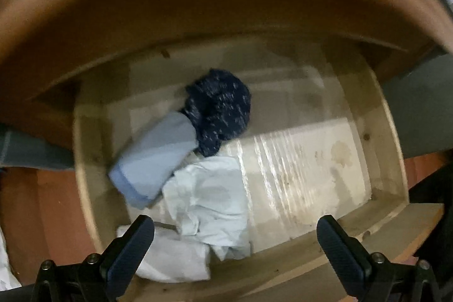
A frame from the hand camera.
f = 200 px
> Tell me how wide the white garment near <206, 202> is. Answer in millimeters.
82 millimeters
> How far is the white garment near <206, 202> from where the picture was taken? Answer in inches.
8.0 inches
